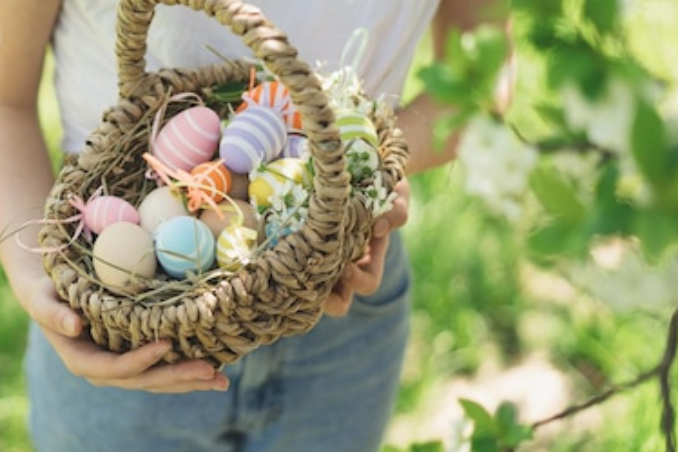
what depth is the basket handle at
1.18 metres
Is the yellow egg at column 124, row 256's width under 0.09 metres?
yes
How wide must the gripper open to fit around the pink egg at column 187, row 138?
0.04 metres
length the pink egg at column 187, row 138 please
0.06 metres
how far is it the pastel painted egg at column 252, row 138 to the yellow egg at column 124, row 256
0.15 metres
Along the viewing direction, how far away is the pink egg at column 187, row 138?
1.39 metres
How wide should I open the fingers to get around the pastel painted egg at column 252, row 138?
0.05 metres
